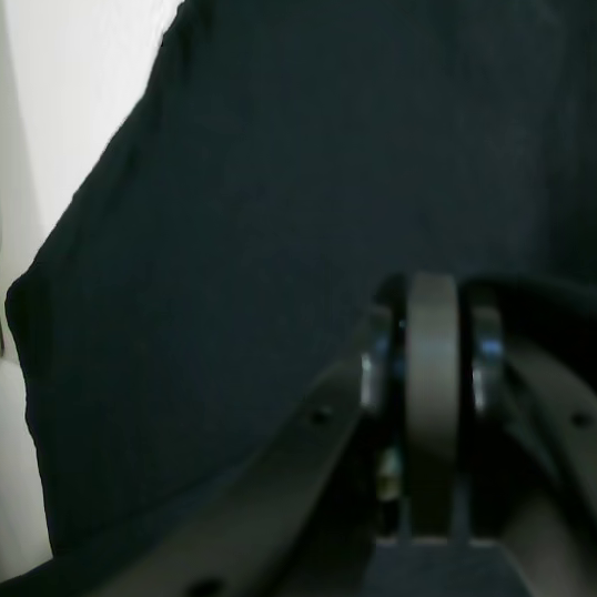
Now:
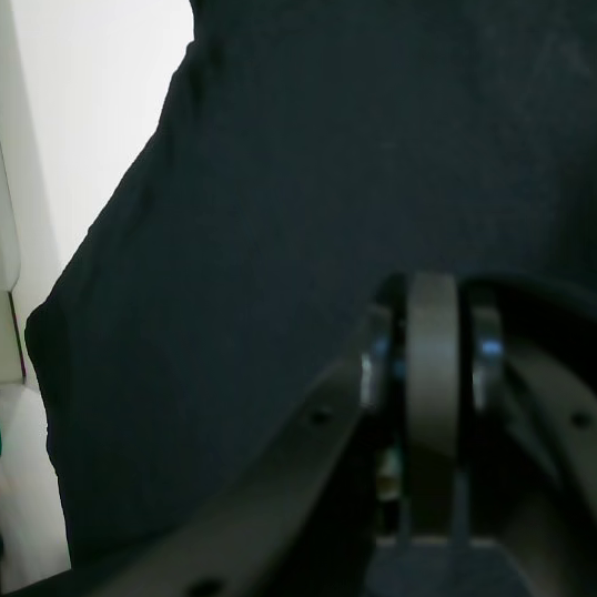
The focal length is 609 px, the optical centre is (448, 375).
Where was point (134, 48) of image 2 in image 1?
[122, 10]
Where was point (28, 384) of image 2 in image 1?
[7, 357]
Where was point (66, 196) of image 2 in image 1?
[51, 159]
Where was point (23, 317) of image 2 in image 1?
[3, 290]
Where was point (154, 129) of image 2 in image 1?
[143, 90]
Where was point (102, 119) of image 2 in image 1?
[88, 83]
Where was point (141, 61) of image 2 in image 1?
[128, 23]
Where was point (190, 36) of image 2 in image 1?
out of view
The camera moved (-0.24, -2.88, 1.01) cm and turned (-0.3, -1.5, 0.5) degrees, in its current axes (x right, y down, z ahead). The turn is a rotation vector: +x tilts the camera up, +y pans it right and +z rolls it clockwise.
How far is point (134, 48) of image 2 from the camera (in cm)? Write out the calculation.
Match in image 1: (122, 10)
Lens distortion: small
Without the rotation = (122, 10) rotated by (0.3, 1.5, -0.5) degrees = (138, 13)
Shift in y = 13 - 48 = -35 px
Pixels from centre = 13 - 375 = -362 px
Depth = (focal length · move down - pixels from centre · move ahead) / shift = (609 · (-2.88) - (-362) · 1.01) / (-35) = (-1753.92 - (-365.62)) / (-35) = -1388.3 / (-35) = 39.7 cm
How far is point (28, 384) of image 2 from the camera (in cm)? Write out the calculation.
Match in image 1: (7, 357)
Lens distortion: small
Without the rotation = (7, 357) rotated by (0.3, 1.5, -0.5) degrees = (31, 358)
Shift in y = 358 - 384 = -26 px
Pixels from centre = 358 - 375 = -17 px
Depth = (focal length · move down - pixels from centre · move ahead) / shift = (609 · (-2.88) - (-17) · 1.01) / (-26) = (-1753.92 - (-17.17)) / (-26) = -1736.75 / (-26) = 66.8 cm
